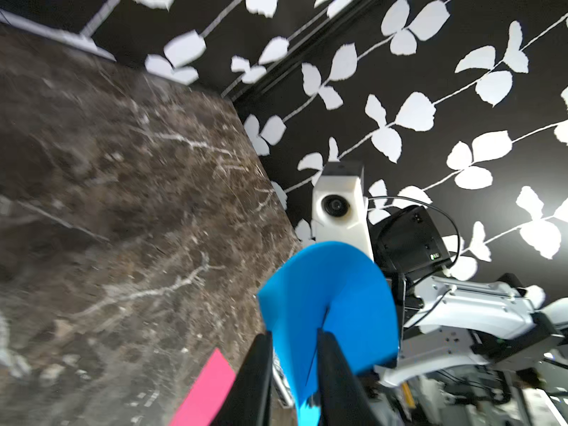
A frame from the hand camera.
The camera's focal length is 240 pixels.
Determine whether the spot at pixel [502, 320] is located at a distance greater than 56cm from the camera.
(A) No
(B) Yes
(A) No
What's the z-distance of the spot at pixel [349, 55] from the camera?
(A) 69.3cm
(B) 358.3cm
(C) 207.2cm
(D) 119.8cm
(A) 69.3cm
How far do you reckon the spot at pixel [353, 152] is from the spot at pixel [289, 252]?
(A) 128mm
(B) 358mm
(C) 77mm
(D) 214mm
(B) 358mm
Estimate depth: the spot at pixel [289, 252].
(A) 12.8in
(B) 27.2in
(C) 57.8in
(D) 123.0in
(B) 27.2in
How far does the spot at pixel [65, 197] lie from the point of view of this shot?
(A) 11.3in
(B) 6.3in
(A) 11.3in
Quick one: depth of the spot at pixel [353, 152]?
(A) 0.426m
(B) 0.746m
(B) 0.746m
